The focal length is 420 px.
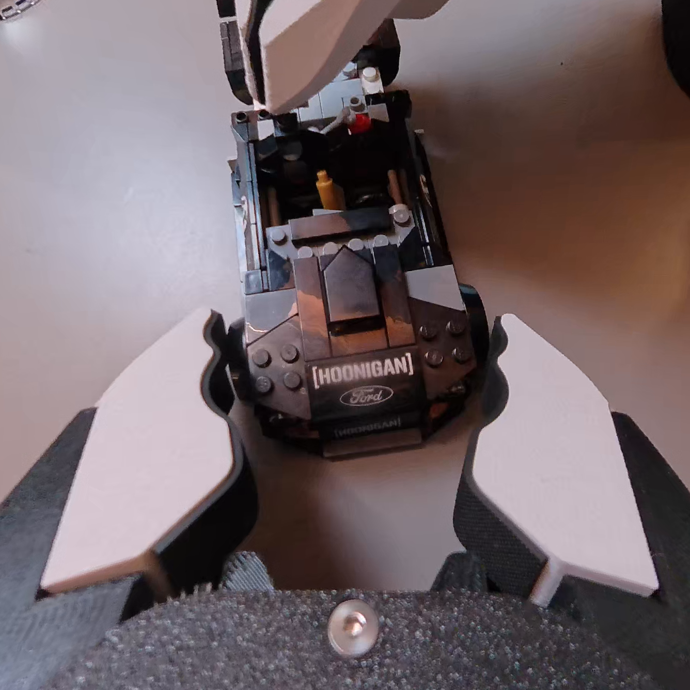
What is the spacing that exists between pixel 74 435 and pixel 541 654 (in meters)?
0.083

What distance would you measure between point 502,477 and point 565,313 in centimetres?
9.8

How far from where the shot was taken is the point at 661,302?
0.146m

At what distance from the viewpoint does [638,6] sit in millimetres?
185

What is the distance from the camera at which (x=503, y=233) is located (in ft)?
0.516

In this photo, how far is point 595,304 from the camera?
14.7cm

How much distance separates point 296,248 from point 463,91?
11.2 cm

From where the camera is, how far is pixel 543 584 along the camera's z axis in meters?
0.061

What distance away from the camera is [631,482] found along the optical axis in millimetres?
70

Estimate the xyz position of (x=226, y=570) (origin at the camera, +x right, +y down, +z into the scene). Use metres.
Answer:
(-0.016, 0.031, 0.059)

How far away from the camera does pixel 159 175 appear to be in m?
0.173

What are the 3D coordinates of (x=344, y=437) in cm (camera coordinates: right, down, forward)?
(0.0, 2.7, 12.3)

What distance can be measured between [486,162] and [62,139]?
0.178 metres

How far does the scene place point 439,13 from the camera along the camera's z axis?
0.190 metres

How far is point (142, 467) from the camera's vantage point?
7.5 centimetres

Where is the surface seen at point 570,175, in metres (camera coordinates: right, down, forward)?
(0.091, -0.068, 0.163)

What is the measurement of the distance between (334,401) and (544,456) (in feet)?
0.186

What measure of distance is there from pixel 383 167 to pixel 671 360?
0.121 metres
